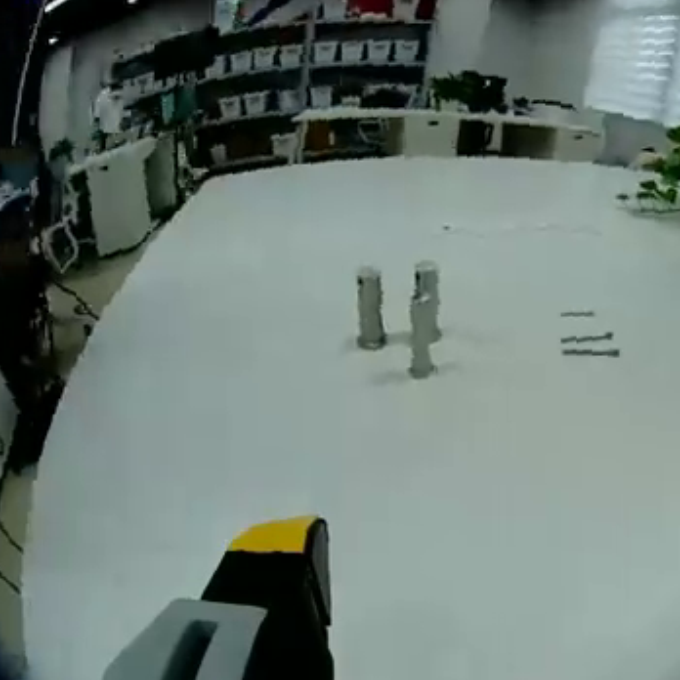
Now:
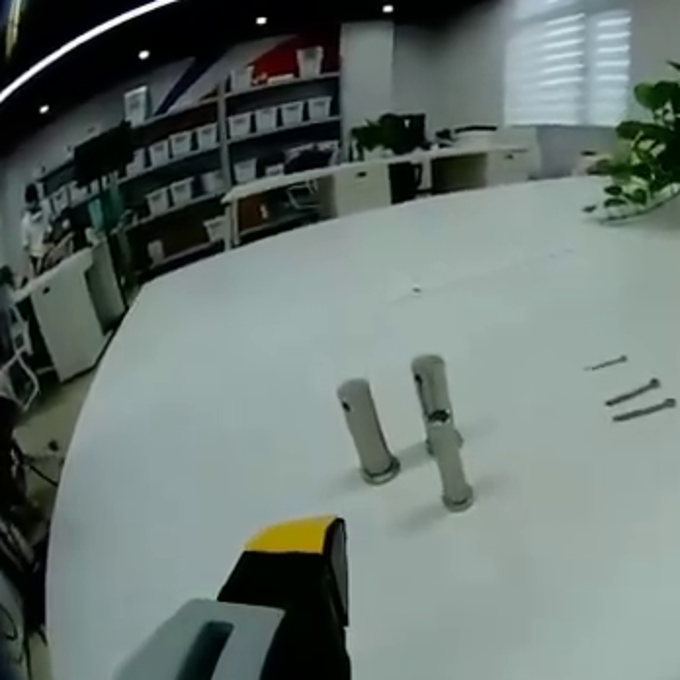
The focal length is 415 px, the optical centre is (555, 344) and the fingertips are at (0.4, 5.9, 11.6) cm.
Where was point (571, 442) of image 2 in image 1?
[524, 358]
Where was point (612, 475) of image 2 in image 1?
[545, 388]
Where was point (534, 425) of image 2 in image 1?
[501, 340]
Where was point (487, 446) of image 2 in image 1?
[458, 343]
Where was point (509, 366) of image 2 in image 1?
[501, 299]
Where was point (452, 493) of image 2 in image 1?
[417, 367]
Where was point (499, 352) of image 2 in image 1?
[498, 289]
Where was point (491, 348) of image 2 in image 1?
[492, 284]
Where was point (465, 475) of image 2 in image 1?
[431, 356]
